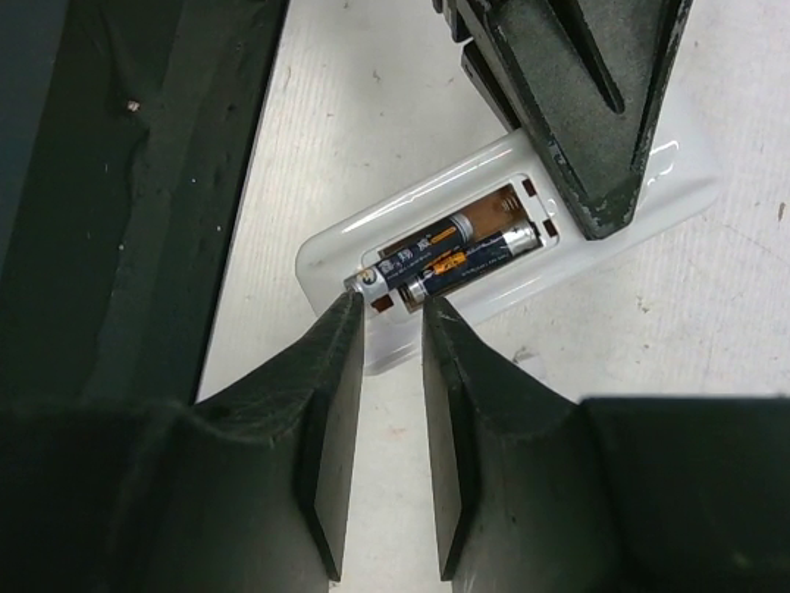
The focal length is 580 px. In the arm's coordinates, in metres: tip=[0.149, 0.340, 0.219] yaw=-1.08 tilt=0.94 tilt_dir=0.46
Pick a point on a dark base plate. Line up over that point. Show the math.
Dark base plate: at (97, 109)
Where the gripper would land: (388, 307)
Gap right in the picture ~ -0.182 m
Gap up in the picture ~ 0.117 m
Picture right, in the arm's axes = (cos(yaw), sin(yaw)) = (cos(-1.08), sin(-1.08)) = (0.471, -0.882)
Picture up, in the arm's axes = (-sin(yaw), cos(yaw)) = (0.882, 0.471)
Move = gap right * picture right + gap up * picture up = -0.182 * (0.471, -0.882) + 0.117 * (0.882, 0.471) = (0.017, 0.216) m
Target = tip + move = (0.149, 0.340) + (0.017, 0.216) = (0.166, 0.556) m
Length of the move = sqrt(0.017**2 + 0.216**2) = 0.217 m
Already lined up (within 0.02 m)? 0.217 >= 0.02, so no
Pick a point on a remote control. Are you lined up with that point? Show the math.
Remote control: at (640, 190)
Where the gripper would land: (388, 307)
Gap right in the picture ~ 0.073 m
Gap up in the picture ~ 0.035 m
Picture right, in the arm's axes = (cos(yaw), sin(yaw)) = (cos(-1.08), sin(-1.08)) = (0.471, -0.882)
Picture up, in the arm's axes = (-sin(yaw), cos(yaw)) = (0.882, 0.471)
Move = gap right * picture right + gap up * picture up = 0.073 * (0.471, -0.882) + 0.035 * (0.882, 0.471) = (0.065, -0.048) m
Target = tip + move = (0.149, 0.340) + (0.065, -0.048) = (0.214, 0.292) m
Length of the move = sqrt(0.065**2 + (-0.048)**2) = 0.081 m
Lined up (within 0.02 m)? 0.081 >= 0.02, so no
